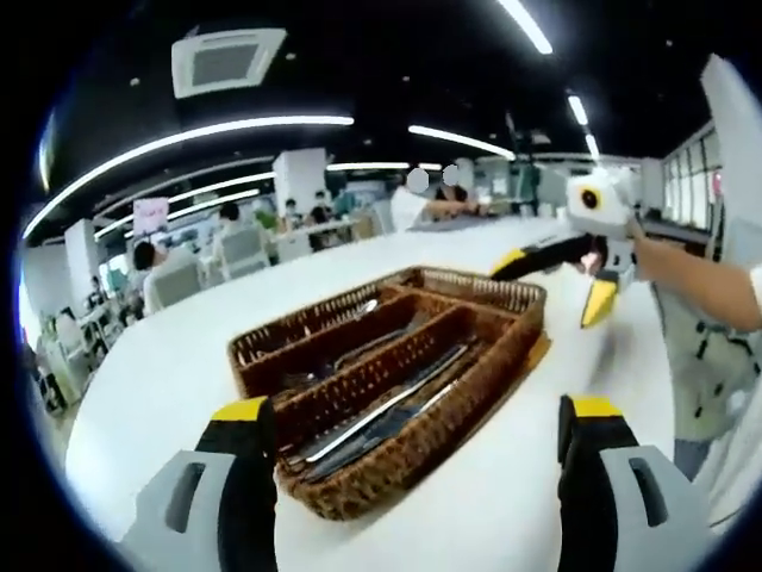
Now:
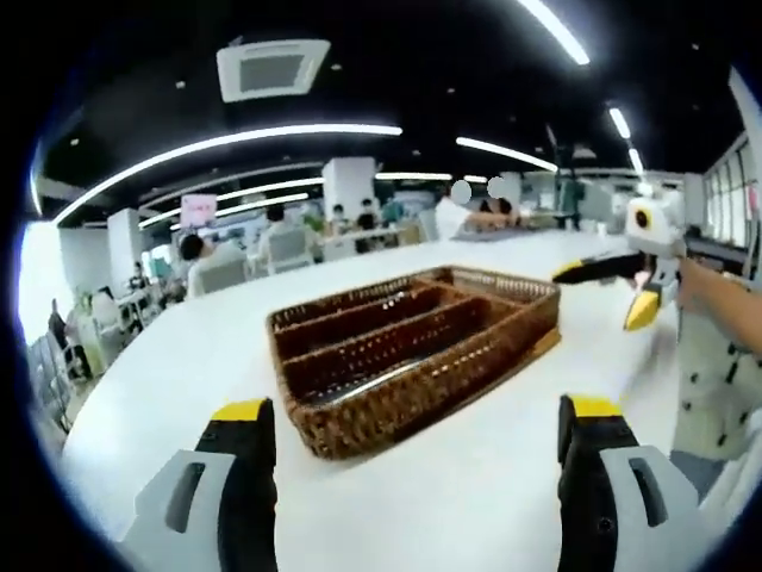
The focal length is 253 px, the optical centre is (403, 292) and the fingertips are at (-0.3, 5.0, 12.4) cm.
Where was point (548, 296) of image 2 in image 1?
[536, 300]
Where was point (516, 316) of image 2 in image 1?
[511, 330]
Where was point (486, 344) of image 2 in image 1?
[488, 369]
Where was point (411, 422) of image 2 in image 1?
[420, 465]
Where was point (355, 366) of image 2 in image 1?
[339, 403]
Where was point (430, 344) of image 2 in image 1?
[417, 365]
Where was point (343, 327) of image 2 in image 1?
[315, 350]
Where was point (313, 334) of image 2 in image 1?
[283, 363]
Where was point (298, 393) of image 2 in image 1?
[281, 444]
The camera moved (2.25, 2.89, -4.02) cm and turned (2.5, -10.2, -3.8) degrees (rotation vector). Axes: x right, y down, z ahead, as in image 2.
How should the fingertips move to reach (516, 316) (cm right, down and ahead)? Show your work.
Same point in image 1: (511, 330)
Lens distortion: small
Corrected for the turn = (511, 330) rotated by (-2.5, 10.2, 3.8) degrees = (567, 355)
Parallax in x = 567 - 516 = 51 px
Pixels from centre = 567 - 403 = 164 px
Depth = (focal length * move right - pixels from centre * move ahead) / parallax = (253 * 2.25 - 164 * (-4.02)) / 51 = (569.25 - (-659.28)) / 51 = 1228.53 / 51 = 24.1 cm
Right of the camera ~ 11.6 cm
Down from the camera ~ 2.4 cm
From the fingertips = (right, down, depth) - fingertips = (11.6, 2.4, 24.1) - (-0.3, 5.0, 12.4) = (11.9, -2.6, 11.7) cm
Between the fingers? no
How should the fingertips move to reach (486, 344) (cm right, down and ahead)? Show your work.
Same point in image 1: (488, 369)
Lens distortion: small
Corrected for the turn = (488, 369) rotated by (-2.5, 10.2, 3.8) degrees = (537, 396)
Parallax in y = 396 - 344 = 52 px
Pixels from centre = 396 - 292 = 104 px
Depth = (focal length * move down - pixels from centre * move ahead) / parallax = (253 * 2.89 - 104 * (-4.02)) / 52 = (731.17 - (-418.08)) / 52 = 1149.25 / 52 = 22.1 cm
Right of the camera ~ 7.6 cm
Down from the camera ~ 4.8 cm
From the fingertips = (right, down, depth) - fingertips = (7.6, 4.8, 22.1) - (-0.3, 5.0, 12.4) = (7.9, -0.2, 9.7) cm
Between the fingers? no
